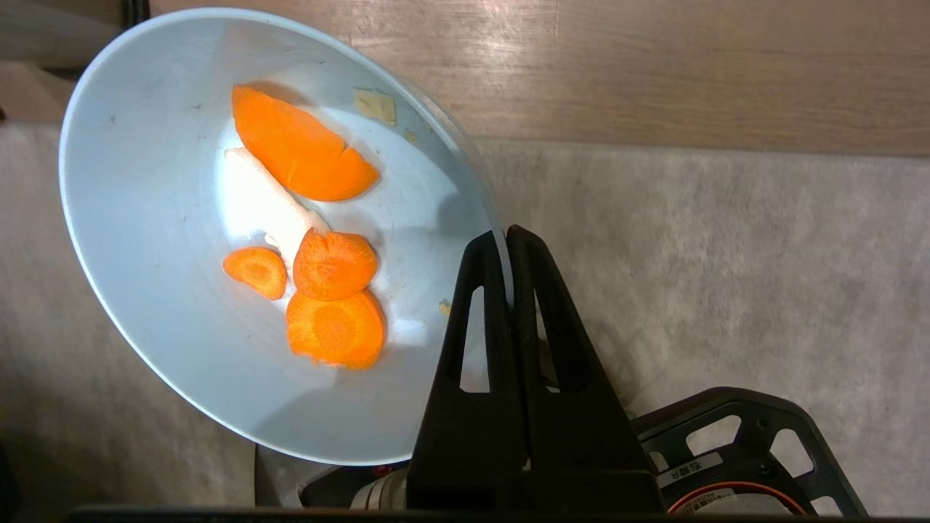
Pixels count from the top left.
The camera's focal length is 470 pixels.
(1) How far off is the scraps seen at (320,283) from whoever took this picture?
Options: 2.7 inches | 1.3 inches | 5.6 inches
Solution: 5.6 inches
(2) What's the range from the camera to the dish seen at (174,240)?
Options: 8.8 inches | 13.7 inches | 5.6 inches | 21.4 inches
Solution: 5.6 inches
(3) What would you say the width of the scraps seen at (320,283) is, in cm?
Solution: 2.5 centimetres
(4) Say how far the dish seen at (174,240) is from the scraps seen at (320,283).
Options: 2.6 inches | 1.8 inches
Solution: 1.8 inches
